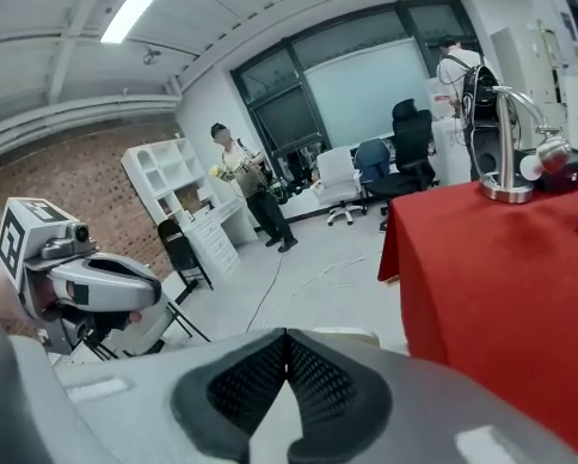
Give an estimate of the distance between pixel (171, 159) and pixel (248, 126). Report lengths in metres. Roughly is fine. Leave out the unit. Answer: 1.2
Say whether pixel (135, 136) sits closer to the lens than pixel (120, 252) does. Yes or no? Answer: No.
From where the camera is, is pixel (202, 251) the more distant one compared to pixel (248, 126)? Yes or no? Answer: No.
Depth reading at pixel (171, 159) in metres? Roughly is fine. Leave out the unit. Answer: 2.1
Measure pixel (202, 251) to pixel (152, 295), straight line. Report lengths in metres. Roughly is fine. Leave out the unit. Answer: 2.0
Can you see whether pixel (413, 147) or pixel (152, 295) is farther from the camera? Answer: pixel (413, 147)
